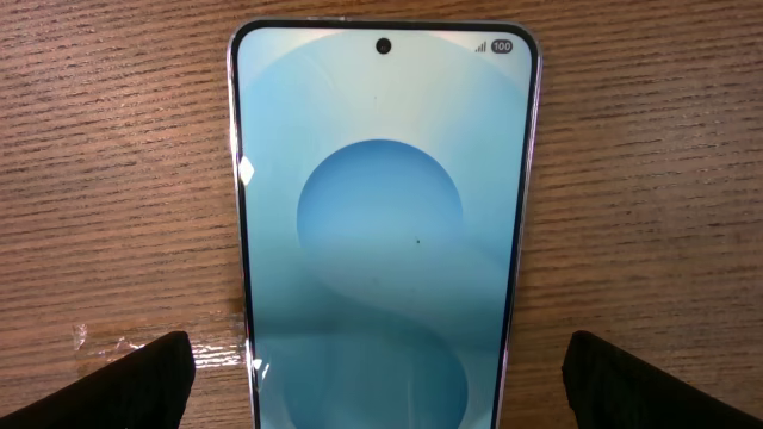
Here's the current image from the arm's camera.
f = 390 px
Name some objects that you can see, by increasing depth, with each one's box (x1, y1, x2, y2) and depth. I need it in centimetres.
smartphone: [228, 18, 541, 429]; 9.4 cm
clear tape strip: [73, 313, 246, 378]; 11.2 cm

